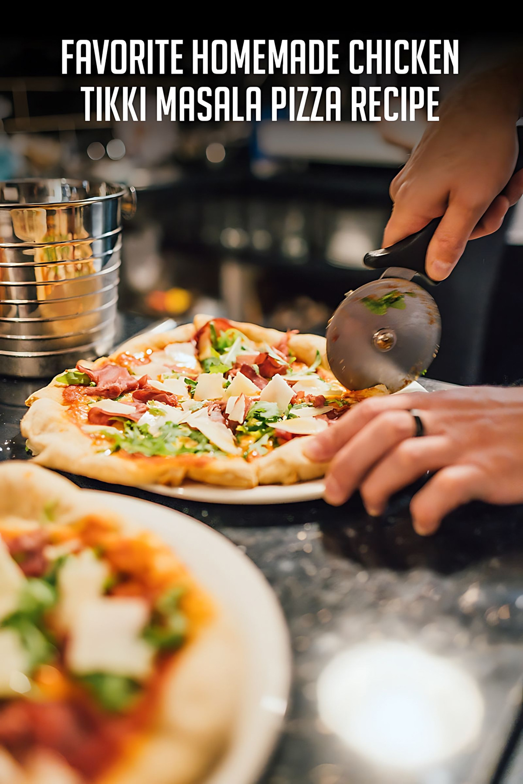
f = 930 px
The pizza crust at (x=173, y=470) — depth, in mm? roughly 675mm
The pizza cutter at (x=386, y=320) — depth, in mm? roughly 773mm
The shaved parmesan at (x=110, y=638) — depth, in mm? roughly 499mm
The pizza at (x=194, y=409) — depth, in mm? roughly 769mm
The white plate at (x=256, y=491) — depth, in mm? roughly 669mm
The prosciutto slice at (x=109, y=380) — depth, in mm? roughly 811mm
